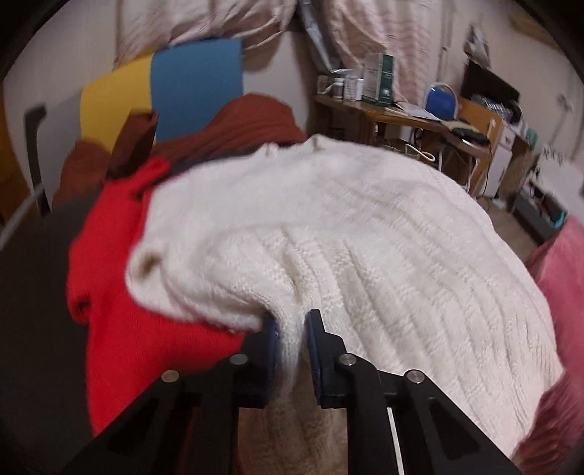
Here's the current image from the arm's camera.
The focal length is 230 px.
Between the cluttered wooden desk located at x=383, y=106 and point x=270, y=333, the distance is 1.051 m.
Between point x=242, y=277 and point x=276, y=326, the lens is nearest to point x=276, y=326.
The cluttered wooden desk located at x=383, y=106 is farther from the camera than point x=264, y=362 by 0.689 m.
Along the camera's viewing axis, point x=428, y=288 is 0.132 m out.
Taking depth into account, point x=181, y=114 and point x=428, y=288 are 0.939 m apart.
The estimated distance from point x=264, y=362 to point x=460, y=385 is 0.123 m.
